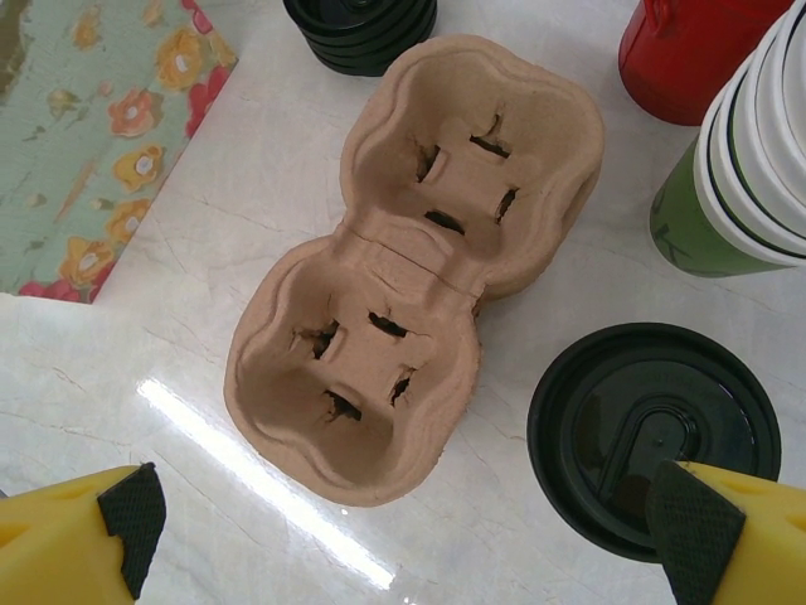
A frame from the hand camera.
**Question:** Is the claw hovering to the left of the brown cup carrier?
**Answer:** Yes.

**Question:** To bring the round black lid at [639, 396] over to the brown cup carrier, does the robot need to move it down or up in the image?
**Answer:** Up.

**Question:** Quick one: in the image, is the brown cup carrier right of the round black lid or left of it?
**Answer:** Left.

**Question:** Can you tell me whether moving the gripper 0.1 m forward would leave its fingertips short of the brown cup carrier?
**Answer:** Yes.

